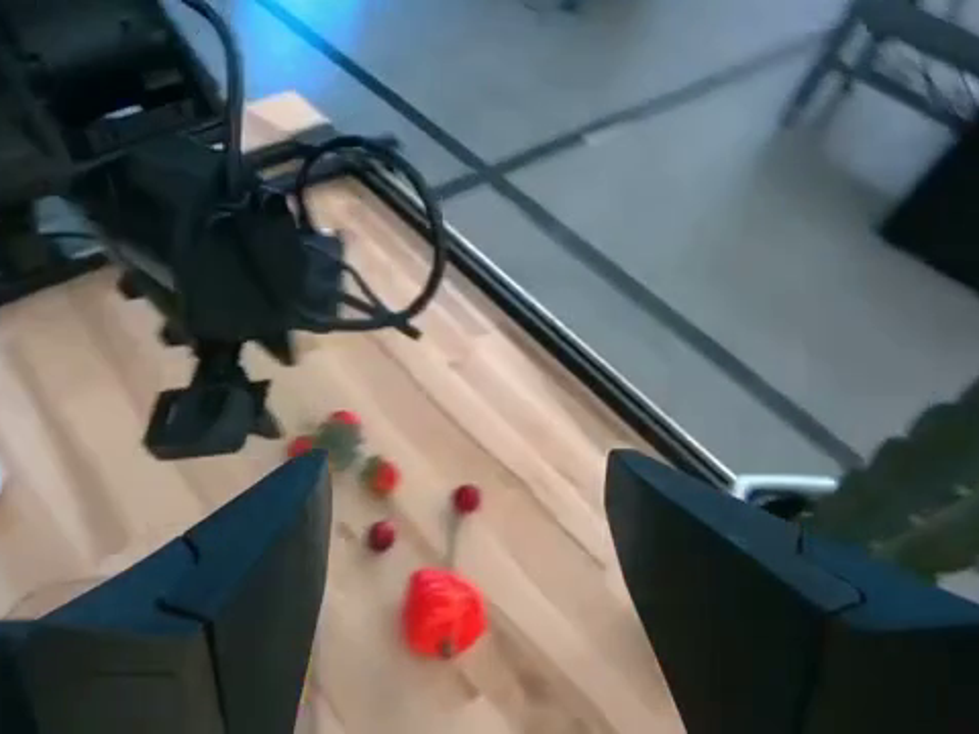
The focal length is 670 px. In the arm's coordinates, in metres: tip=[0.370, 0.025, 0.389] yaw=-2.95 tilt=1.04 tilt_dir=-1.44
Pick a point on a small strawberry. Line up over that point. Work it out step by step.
Small strawberry: at (378, 472)
Spot straight below the gripper: below the picture
Error right in the picture ≈ -0.008 m
Error up in the picture ≈ 0.217 m
Picture right, in the arm's axes = (cos(yaw), sin(yaw)) = (cos(-2.95), sin(-2.95)) = (-0.982, -0.190)
Picture up, in the arm's axes = (-sin(yaw), cos(yaw)) = (0.190, -0.982)
Move = error right × picture right + error up × picture up = -0.008 × (-0.982, -0.190) + 0.217 × (0.190, -0.982) = (0.049, -0.212) m
Target = tip + move = (0.370, 0.025) + (0.049, -0.212) = (0.419, -0.187) m
Distance to move = √(0.049² + (-0.212)²) = 0.218 m
Lined up already (within 0.02 m)? 0.218 ≥ 0.02, so no
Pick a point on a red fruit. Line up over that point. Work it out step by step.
Red fruit: at (470, 492)
Spot straight below the gripper: below the picture
Error right in the picture ≈ 0.067 m
Error up in the picture ≈ 0.203 m
Picture right, in the arm's axes = (cos(yaw), sin(yaw)) = (cos(-2.95), sin(-2.95)) = (-0.982, -0.190)
Picture up, in the arm's axes = (-sin(yaw), cos(yaw)) = (0.190, -0.982)
Move = error right × picture right + error up × picture up = 0.067 × (-0.982, -0.190) + 0.203 × (0.190, -0.982) = (-0.027, -0.212) m
Target = tip + move = (0.370, 0.025) + (-0.027, -0.212) = (0.343, -0.187) m
Distance to move = √((-0.027)² + (-0.212)²) = 0.214 m
Lined up already (within 0.02 m)? 0.214 ≥ 0.02, so no
